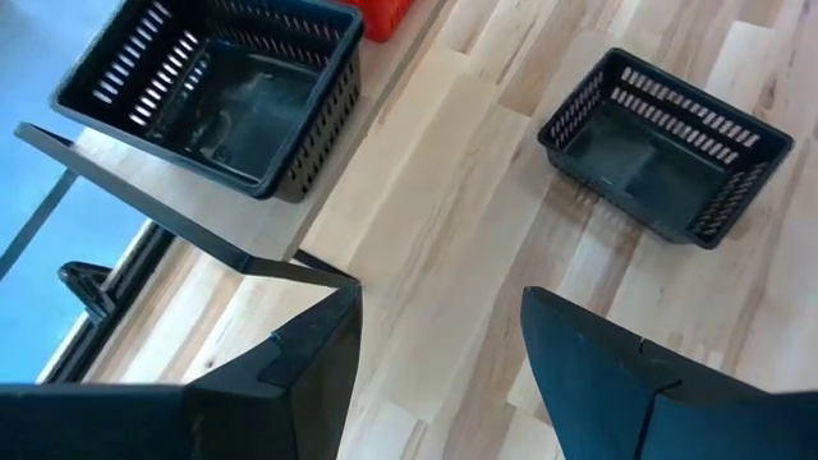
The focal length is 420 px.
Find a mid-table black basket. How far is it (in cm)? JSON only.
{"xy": [666, 141], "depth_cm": 37.8}
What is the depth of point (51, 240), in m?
1.49
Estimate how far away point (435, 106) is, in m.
0.43
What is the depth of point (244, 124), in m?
0.27
